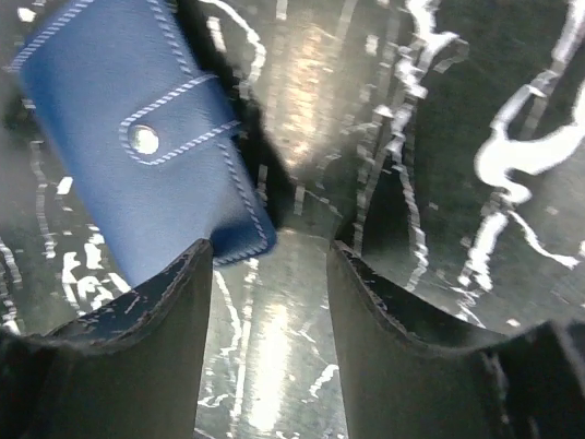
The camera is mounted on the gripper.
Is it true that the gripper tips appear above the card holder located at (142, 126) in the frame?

no

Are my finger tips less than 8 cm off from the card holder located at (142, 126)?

yes

